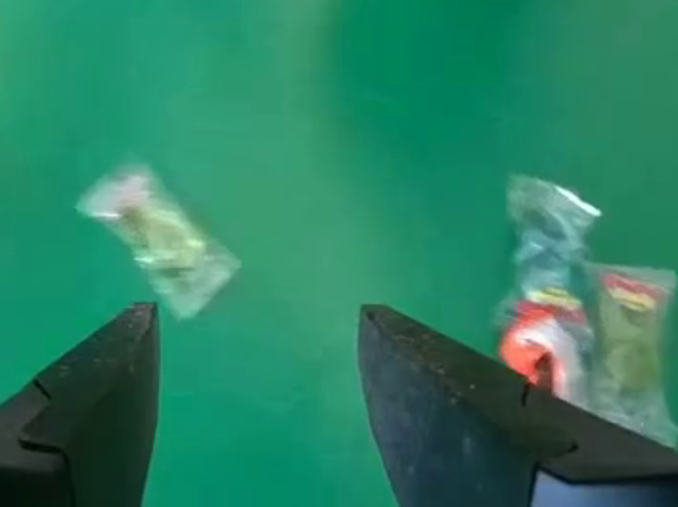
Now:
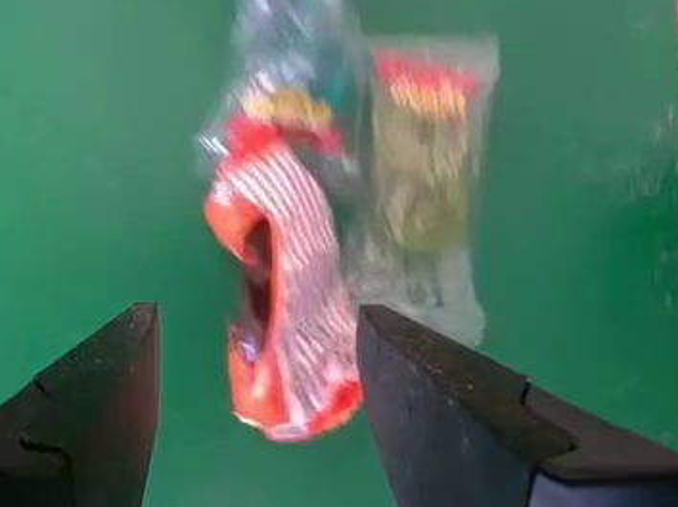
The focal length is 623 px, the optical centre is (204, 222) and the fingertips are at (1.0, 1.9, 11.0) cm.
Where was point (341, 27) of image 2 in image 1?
[582, 258]
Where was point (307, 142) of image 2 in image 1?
[566, 318]
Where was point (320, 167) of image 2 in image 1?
[573, 331]
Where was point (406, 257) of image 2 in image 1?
[624, 389]
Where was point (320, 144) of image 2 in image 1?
[573, 319]
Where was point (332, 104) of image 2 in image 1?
[579, 298]
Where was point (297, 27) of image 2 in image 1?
[557, 255]
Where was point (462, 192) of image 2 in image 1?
[657, 355]
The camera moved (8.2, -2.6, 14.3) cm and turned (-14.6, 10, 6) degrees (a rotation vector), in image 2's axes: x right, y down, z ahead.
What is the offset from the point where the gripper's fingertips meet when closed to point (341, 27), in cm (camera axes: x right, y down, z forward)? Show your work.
In image 1: (582, 258)
Lens distortion: small
With the camera's turn undone = (582, 258) rotated by (14.6, -10, -6) degrees = (447, 69)
Shift in x = 447 - 341 = 106 px
Pixels from centre = 447 - 204 = 243 px
Depth = (focal length * move right - pixels from centre * move ahead) / shift = (623 * 8.2 - 243 * 14.3) / 106 = (5108.6 - 3474.9) / 106 = 1633.7 / 106 = 15.4 cm
Right of the camera = (x - centre x) * depth / focal length = (341 - 204) * 15.4 / 623 = 3.4 cm
Down from the camera = (y - centre y) * depth / focal length = (27 - 222) * 15.4 / 623 = -4.8 cm
From the fingertips = (right, down, depth) - fingertips = (3.4, -4.8, 15.4) - (1.0, 1.9, 11.0) = (2.4, -6.7, 4.4) cm
Would the fingertips close on that exact spot? no
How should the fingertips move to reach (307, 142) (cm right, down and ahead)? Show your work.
In image 1: (566, 318)
Lens distortion: small
With the camera's turn undone = (566, 318) rotated by (14.6, -10, -6) degrees = (432, 127)
Shift in x = 432 - 307 = 125 px
Pixels from centre = 432 - 204 = 228 px
Depth = (focal length * move right - pixels from centre * move ahead) / shift = (623 * 8.2 - 228 * 14.3) / 125 = (5108.6 - 3260.4) / 125 = 1848.2 / 125 = 14.8 cm
Right of the camera = (x - centre x) * depth / focal length = (307 - 204) * 14.8 / 623 = 2.4 cm
Down from the camera = (y - centre y) * depth / focal length = (142 - 222) * 14.8 / 623 = -1.9 cm
From the fingertips = (right, down, depth) - fingertips = (2.4, -1.9, 14.8) - (1.0, 1.9, 11.0) = (1.4, -3.8, 3.8) cm
Would the fingertips close on that exact spot? no
